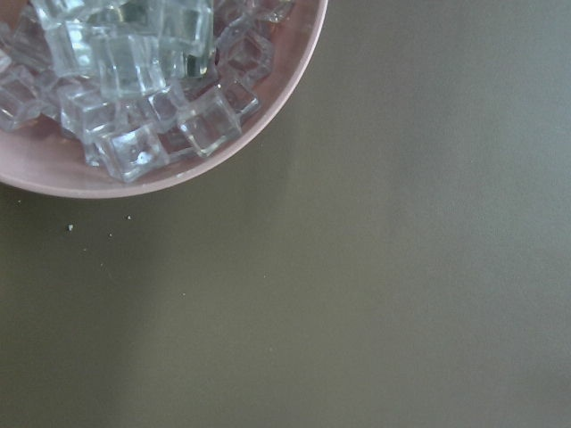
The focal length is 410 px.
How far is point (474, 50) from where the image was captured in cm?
27.4

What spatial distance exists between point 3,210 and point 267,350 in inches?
7.64

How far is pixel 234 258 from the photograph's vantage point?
10.87 inches

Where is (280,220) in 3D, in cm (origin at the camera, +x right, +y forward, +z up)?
(-0.4, 27.6, -0.5)

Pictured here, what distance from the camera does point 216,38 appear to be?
215 mm

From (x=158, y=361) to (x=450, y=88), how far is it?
26.9cm

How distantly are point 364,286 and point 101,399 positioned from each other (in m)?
0.194

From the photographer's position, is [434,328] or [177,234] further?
[434,328]

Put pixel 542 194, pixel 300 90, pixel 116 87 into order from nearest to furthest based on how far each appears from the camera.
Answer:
pixel 116 87 → pixel 300 90 → pixel 542 194

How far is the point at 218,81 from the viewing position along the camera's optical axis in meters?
0.204

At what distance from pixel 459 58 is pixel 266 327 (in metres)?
0.223

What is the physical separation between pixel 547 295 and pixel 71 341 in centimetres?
33.2

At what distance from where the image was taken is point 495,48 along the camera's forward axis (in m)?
0.275

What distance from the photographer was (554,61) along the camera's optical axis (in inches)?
11.00

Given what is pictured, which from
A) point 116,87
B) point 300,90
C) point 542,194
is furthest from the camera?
point 542,194

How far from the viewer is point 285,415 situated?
0.290 m

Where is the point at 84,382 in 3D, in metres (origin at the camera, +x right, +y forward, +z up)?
(-0.136, 0.276, -0.114)

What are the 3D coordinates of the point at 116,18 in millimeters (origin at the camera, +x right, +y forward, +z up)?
(-73, 176, 83)

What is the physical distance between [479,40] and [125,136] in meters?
0.233

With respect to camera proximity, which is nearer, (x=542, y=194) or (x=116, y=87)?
(x=116, y=87)

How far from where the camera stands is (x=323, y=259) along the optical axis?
281 millimetres

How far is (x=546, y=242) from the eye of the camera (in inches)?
11.50

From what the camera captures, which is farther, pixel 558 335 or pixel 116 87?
pixel 558 335
